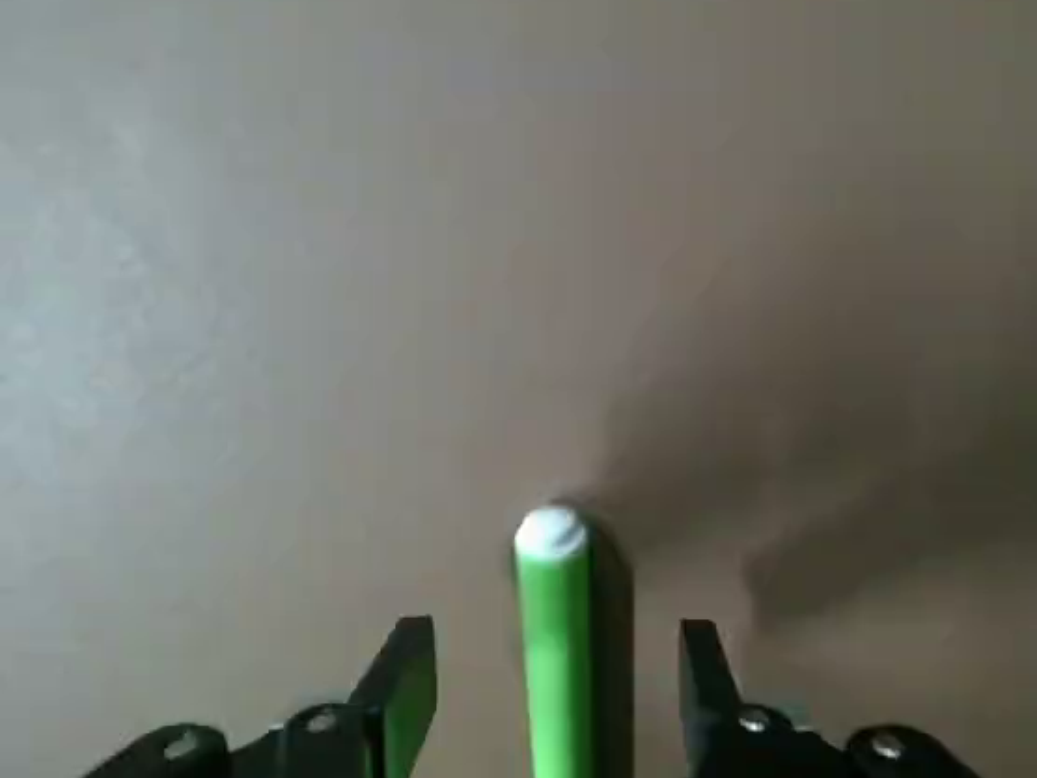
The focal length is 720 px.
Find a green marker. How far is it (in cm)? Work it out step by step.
Position in the image: (553, 534)
Endpoints: (525, 673), (589, 672)
Size in pixels = √((589 − 525)² + (673 − 672)²) = 64 px
Actual size ≈ 1.5 cm
Depth = focal length × actual size ÷ size in pixels = 720 × 1.5 ÷ 64 = 16.9 cm
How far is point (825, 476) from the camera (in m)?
0.15
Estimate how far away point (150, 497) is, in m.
0.17
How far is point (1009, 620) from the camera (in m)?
0.16
